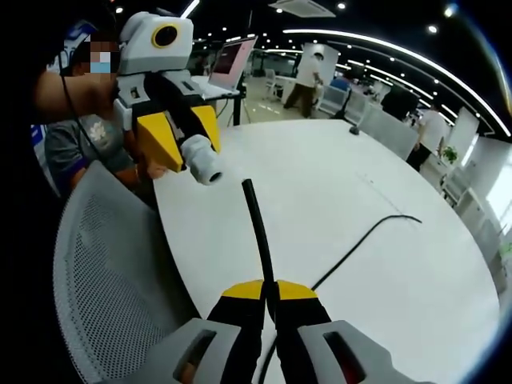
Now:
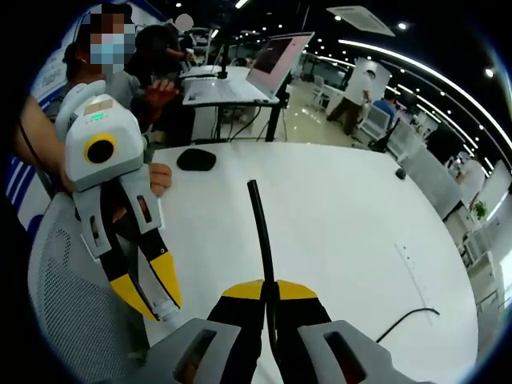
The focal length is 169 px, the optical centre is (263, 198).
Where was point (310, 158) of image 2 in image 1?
[271, 131]
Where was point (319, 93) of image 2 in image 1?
[272, 84]
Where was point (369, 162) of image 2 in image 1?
[323, 127]
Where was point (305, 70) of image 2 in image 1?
[254, 65]
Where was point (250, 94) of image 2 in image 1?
[216, 92]
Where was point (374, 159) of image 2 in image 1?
[329, 125]
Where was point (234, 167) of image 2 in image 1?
hidden
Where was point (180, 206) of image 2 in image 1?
[184, 173]
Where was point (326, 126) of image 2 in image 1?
[285, 114]
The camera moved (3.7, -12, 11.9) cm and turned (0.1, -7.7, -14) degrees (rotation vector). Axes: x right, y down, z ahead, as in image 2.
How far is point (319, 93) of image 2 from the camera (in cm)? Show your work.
In image 1: (272, 84)
Lens distortion: too large to triangulate
Depth by eye: about 342.7 cm
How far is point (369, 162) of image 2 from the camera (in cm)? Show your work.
In image 1: (323, 127)
Lens distortion: too large to triangulate
Depth by eye: about 64.1 cm
